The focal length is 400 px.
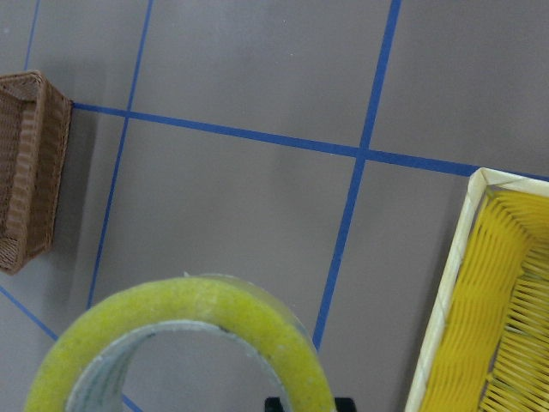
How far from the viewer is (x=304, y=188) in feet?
1.39

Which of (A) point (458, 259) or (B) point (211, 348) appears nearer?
(A) point (458, 259)

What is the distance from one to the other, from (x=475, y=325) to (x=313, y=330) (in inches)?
6.43

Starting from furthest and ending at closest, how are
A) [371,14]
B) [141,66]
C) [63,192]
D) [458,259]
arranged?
[63,192] → [141,66] → [371,14] → [458,259]

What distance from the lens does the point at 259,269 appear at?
0.45 m

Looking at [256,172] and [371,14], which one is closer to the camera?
[371,14]

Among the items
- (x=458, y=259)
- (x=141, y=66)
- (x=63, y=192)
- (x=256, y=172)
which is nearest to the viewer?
(x=458, y=259)

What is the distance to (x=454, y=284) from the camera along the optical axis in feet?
0.90

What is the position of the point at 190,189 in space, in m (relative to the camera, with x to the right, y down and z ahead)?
(-0.111, -0.020, 0.524)

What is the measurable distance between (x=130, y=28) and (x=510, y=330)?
64.8cm

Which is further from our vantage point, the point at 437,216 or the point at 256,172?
the point at 256,172

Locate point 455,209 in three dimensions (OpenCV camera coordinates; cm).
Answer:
(15.4, 0.4, 33.7)

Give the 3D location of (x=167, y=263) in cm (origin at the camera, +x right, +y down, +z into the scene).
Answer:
(-14.5, 7.9, 53.7)

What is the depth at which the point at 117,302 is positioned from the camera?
0.379 ft

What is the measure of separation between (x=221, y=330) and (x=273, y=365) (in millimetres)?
17

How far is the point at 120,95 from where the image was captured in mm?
632

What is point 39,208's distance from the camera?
670 millimetres

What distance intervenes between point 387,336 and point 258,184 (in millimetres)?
213

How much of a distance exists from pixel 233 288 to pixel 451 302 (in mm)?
213

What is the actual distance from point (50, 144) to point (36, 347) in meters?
0.37

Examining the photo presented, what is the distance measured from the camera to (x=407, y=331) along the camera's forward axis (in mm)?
352

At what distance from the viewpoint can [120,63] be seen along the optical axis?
64.0 cm

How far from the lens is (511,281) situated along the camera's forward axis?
0.978 ft
